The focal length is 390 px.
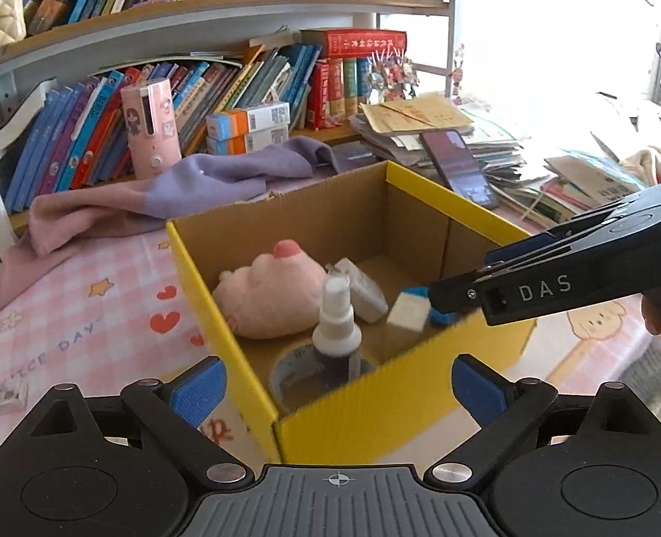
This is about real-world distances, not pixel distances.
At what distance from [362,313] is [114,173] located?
1.756 feet

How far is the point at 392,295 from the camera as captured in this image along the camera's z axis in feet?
1.338

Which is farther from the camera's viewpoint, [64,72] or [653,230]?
[64,72]

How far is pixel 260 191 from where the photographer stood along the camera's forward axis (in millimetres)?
610

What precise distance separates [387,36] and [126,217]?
68.1 cm

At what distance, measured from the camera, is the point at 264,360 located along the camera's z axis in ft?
1.100

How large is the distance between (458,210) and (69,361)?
0.419 meters

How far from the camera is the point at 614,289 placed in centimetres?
10.8

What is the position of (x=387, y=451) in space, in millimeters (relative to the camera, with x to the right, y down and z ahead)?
(40, 131, 253)

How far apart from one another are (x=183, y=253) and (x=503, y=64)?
1465 mm

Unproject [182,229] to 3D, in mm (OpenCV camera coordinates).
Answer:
(-128, -34, 317)

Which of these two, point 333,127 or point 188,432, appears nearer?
point 188,432

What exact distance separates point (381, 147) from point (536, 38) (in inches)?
48.02

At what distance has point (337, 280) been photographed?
0.775ft

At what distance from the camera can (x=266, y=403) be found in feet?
0.543

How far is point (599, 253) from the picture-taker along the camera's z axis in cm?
11.1

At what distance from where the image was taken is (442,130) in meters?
0.608

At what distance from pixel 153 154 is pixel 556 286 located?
59.8cm

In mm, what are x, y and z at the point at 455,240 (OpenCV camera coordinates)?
(120, -27, 357)

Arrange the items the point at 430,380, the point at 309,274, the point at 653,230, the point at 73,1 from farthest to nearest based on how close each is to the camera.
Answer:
the point at 73,1 > the point at 309,274 > the point at 430,380 > the point at 653,230

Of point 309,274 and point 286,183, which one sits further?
point 286,183

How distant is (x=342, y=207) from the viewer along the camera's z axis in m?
0.401

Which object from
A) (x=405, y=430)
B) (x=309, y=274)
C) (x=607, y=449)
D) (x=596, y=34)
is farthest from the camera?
(x=596, y=34)
